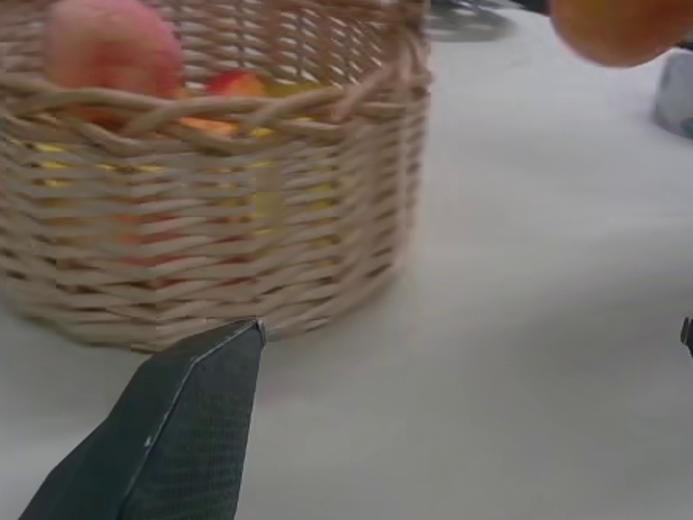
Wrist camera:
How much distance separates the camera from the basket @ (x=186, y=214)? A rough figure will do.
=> About 20 centimetres
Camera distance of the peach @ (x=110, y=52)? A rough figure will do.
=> About 28 centimetres
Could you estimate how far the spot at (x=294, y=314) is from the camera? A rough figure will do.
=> About 24 centimetres
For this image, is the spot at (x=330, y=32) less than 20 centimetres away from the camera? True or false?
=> False
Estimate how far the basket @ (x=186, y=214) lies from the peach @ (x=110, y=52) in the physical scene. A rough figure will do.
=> About 12 centimetres
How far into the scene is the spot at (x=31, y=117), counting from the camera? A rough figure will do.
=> About 19 centimetres
